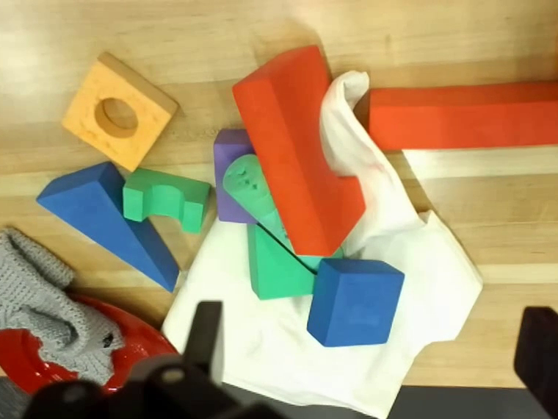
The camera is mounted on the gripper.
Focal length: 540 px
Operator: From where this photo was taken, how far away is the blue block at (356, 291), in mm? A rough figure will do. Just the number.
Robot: 490
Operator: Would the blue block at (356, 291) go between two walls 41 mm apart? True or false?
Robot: false
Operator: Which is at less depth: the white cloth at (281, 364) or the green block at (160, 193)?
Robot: green block
